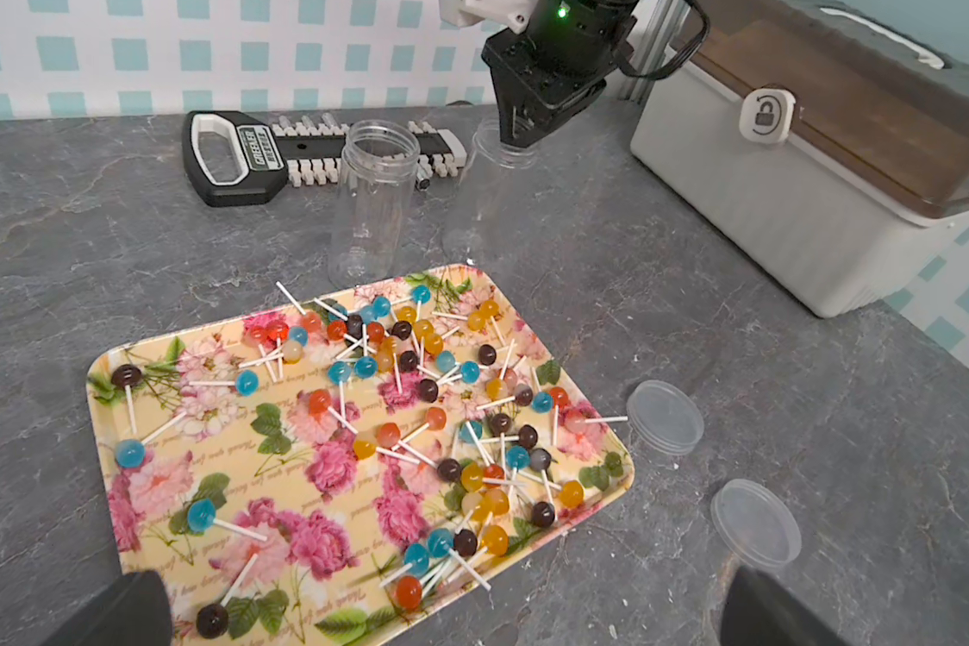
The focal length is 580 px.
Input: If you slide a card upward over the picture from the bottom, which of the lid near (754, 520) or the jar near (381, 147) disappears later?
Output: the jar
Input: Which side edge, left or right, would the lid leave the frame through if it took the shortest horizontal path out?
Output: right
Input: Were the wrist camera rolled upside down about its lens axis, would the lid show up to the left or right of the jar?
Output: left
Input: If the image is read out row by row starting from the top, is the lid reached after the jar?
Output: yes
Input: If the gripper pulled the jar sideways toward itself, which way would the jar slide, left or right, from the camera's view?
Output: right
